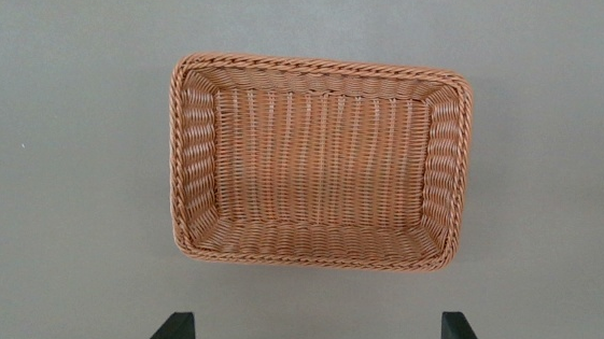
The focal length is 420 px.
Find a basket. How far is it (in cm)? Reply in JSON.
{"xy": [310, 161], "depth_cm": 54.0}
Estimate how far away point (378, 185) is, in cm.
54.8
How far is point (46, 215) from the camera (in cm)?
53.8
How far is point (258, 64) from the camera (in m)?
0.464
